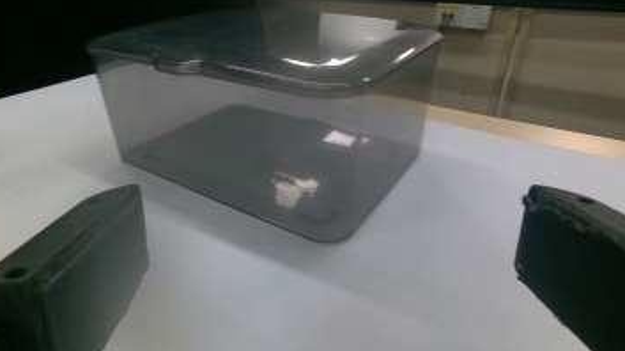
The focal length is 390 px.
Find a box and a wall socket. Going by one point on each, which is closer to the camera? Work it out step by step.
Box: at (239, 87), depth ≈ 22.3 cm
Wall socket: at (461, 16), depth ≈ 127.7 cm
Compare the depths: 22.3 < 127.7
Answer: box
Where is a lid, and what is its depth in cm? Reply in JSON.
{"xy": [316, 54], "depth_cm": 22.9}
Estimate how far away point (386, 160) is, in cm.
26.2
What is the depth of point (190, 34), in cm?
29.6
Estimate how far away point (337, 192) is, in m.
0.223
